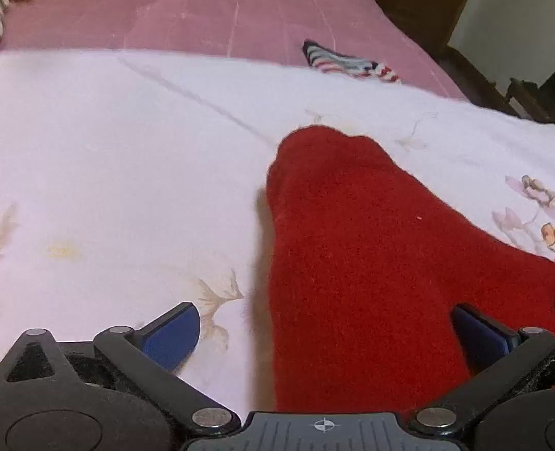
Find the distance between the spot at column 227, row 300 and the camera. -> 17.1 centimetres.
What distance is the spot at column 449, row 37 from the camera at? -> 284.2 centimetres.
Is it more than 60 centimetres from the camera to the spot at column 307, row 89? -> No.
